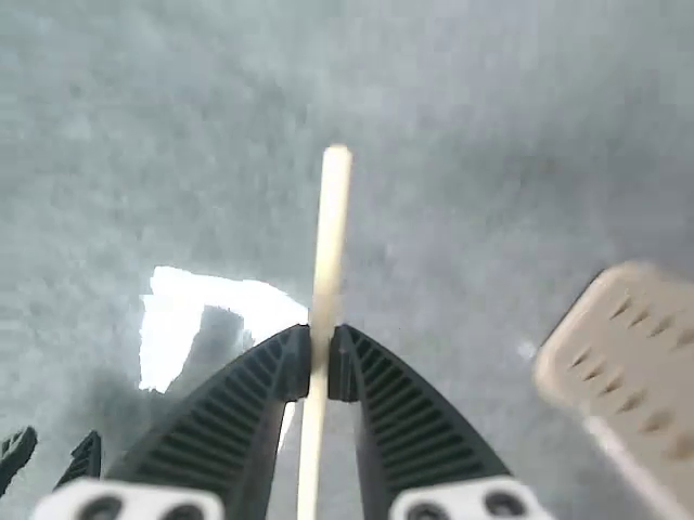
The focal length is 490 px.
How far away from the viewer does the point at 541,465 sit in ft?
0.803

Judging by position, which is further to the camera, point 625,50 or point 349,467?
point 349,467

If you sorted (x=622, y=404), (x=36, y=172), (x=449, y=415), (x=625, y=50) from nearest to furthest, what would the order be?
(x=449, y=415), (x=622, y=404), (x=625, y=50), (x=36, y=172)

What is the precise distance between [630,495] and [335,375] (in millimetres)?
207

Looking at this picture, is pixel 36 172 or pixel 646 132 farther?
pixel 36 172

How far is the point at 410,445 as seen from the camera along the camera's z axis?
3.54 inches

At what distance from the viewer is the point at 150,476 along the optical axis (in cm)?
7.8

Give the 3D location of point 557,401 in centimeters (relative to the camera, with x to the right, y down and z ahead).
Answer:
(9.8, 6.9, 24.0)

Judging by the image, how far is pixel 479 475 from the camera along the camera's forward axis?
0.083 metres

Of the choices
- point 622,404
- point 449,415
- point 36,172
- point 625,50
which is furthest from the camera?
point 36,172

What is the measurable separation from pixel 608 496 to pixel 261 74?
267 millimetres

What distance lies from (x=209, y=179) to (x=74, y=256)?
8.2 centimetres

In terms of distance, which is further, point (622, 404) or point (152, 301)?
point (152, 301)

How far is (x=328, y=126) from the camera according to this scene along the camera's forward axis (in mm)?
232

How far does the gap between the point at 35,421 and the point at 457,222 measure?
0.247m

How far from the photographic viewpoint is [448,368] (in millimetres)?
243

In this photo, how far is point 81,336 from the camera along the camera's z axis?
25.6cm

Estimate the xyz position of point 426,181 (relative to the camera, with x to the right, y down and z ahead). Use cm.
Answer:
(3.3, -3.8, 23.2)

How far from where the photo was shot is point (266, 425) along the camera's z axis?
0.096 m

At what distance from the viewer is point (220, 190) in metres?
0.241

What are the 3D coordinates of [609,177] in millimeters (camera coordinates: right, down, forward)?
(115, -38, 224)

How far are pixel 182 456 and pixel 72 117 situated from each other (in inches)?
8.62

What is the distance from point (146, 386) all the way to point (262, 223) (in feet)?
0.349
